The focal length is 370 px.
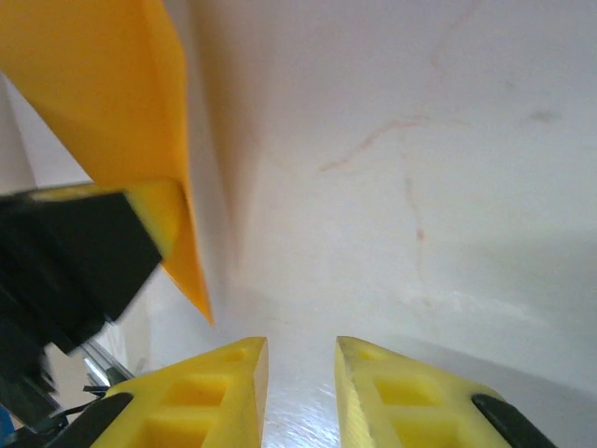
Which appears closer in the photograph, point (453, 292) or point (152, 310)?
point (453, 292)

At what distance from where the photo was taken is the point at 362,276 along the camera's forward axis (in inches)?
5.39

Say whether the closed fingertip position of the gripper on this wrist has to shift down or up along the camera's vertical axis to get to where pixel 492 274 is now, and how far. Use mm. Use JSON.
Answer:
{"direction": "up", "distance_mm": 19}

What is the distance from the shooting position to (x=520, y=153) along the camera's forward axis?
0.294ft

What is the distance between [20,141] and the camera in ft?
1.94

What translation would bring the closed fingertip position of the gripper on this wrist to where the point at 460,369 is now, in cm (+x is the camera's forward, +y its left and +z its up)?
(2.3, -5.1, -1.3)

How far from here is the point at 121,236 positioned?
0.15m

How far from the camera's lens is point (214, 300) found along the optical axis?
231 millimetres

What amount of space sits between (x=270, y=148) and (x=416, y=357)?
9.9cm

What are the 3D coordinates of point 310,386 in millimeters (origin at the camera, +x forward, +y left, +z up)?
(179, -7, -80)

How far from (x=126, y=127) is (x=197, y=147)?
3.6cm

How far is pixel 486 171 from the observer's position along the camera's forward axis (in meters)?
0.10

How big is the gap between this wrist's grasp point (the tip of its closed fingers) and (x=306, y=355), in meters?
0.09

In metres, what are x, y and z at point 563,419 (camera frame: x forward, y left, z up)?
(0.098, -0.072, -0.053)

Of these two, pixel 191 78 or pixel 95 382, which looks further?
pixel 95 382

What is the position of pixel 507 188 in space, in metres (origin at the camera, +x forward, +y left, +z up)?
(0.094, -0.054, 0.009)

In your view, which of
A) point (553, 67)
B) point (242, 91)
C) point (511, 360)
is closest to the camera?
point (553, 67)

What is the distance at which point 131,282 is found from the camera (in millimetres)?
160

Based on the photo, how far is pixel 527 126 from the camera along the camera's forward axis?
0.285ft

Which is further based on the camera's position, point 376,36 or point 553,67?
point 376,36

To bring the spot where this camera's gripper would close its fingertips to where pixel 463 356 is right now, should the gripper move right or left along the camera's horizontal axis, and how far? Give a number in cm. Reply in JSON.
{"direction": "right", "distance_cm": 5.1}

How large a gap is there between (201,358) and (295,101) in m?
0.10

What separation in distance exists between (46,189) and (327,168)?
0.424ft

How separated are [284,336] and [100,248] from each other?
94mm

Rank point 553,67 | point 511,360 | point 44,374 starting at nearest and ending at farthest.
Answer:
point 553,67, point 511,360, point 44,374

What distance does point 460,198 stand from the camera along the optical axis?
0.10m
